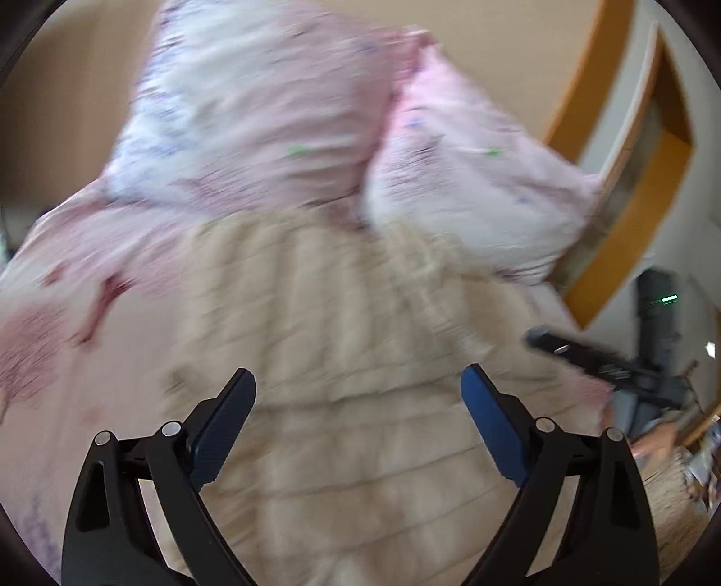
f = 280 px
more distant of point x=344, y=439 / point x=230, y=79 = point x=230, y=79
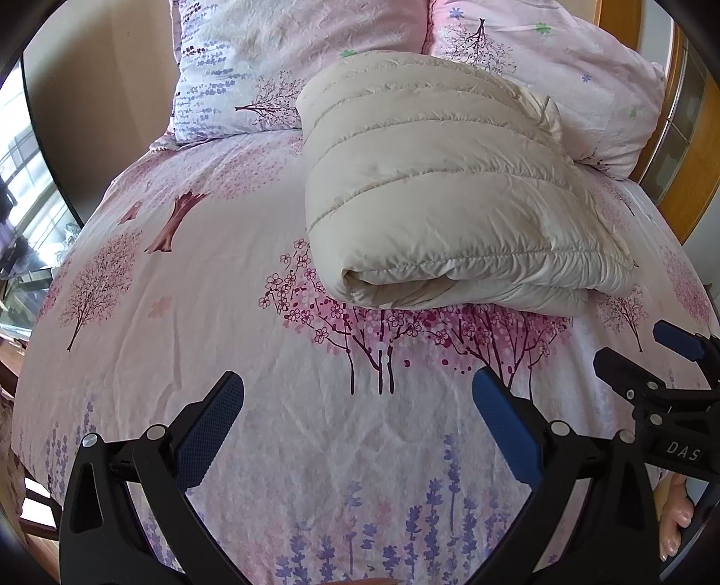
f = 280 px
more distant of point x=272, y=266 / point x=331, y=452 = point x=272, y=266
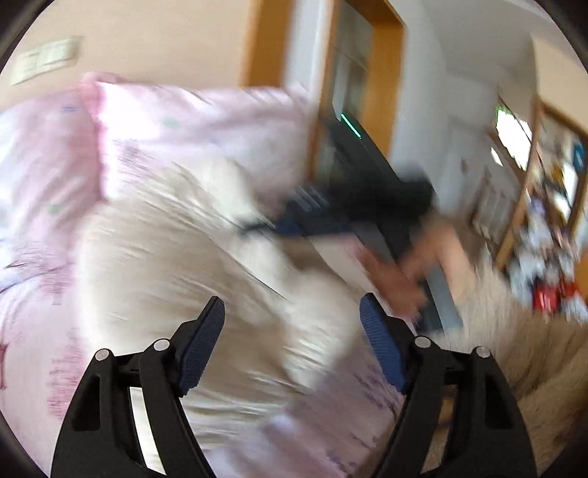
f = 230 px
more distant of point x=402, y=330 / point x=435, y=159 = point x=435, y=159
